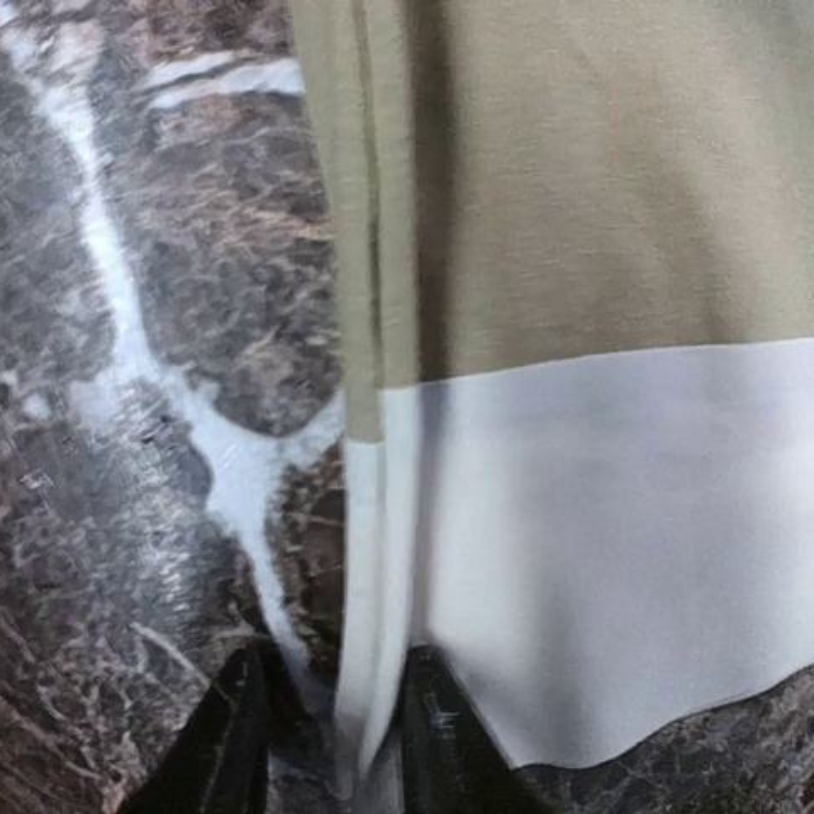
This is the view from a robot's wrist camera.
1. Should the TCP slide left or right to align with the garment at (613, 211)?
Right.
2. Question for the scene: gripper goes 0.6 in ahead in its facing direction — is the garment at (613, 211) still beyond it?
Yes.
